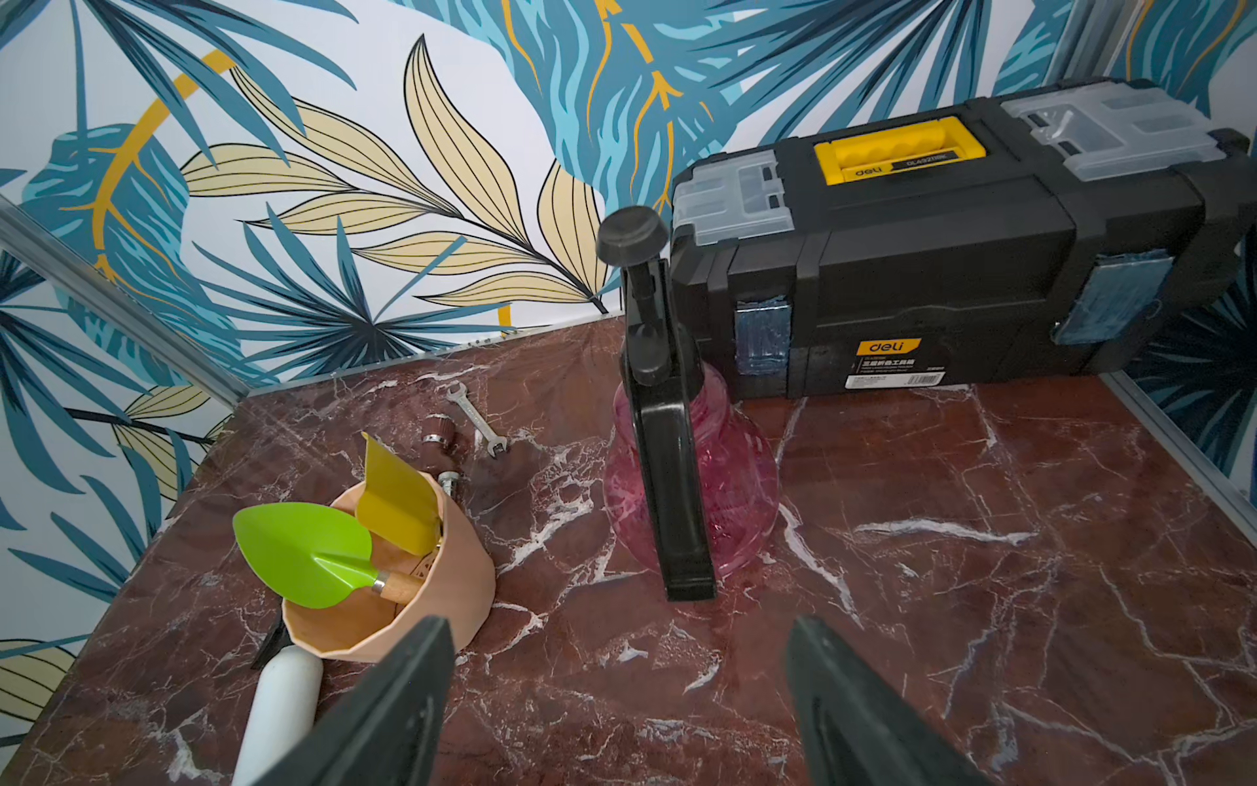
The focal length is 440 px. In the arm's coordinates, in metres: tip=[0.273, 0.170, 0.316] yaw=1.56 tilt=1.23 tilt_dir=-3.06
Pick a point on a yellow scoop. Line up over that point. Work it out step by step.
Yellow scoop: pixel (399, 514)
Spot straight below the gripper: (731, 772)
Offset right in the picture ≈ -0.187 m
Offset up in the picture ≈ 0.116 m
Picture right, in the arm's axes = (cos(yaw), sin(yaw)) = (cos(1.56), sin(1.56)) = (0.011, 1.000)
Picture up, in the arm's axes = (-sin(yaw), cos(yaw)) = (-1.000, 0.011)
Move = offset right × picture right + offset up × picture up = -0.187 × (0.011, 1.000) + 0.116 × (-1.000, 0.011) = (-0.118, -0.186) m
Target = tip + move = (0.273, 0.170) + (-0.118, -0.186) = (0.155, -0.016) m
Length of the move = √((-0.118)² + (-0.186)²) = 0.220 m
Already lined up (within 0.02 m)? 0.220 ≥ 0.02, so no
